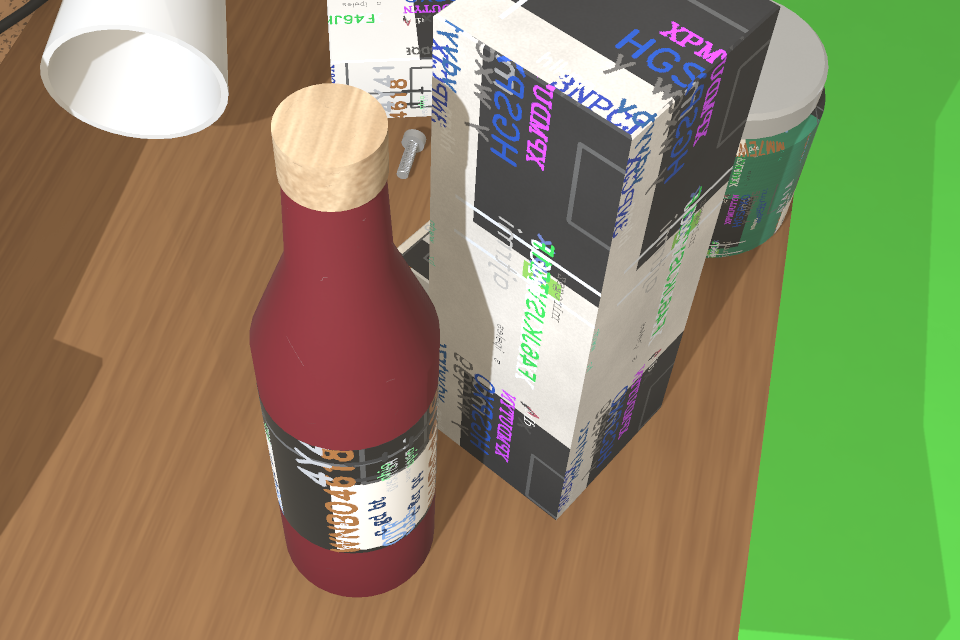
[request] I want to know how far the bottle at (346, 354) is from the camera. In centimetres, please.
[reply] 37.6
[request] Please estimate how far the spot at (682, 6) lies from the bolt at (411, 146). In centimetres, please.
[reply] 27.3
[request] Which one's nearer, the box at (575, 216) or the bolt at (411, 146)?
[reply] box
[request] Judging from the image, how far is the bottle at (346, 354) from the box at (575, 216) in centimetres?
[reply] 7.9
[request] Compare the depth of the spot at (682, 6) and the spot at (513, 628). Which is farther?
[reply] spot at (513, 628)
[request] Range to the spot at (842, 22) in centimetres?
[reply] 178.7
[request] If I'm looking through this camera, how far away is the spot at (649, 611) in centimetres?
[reply] 50.3
[request] Figure out whether the spot at (754, 574) or the spot at (656, 395) is nearer the camera.
[reply] spot at (656, 395)
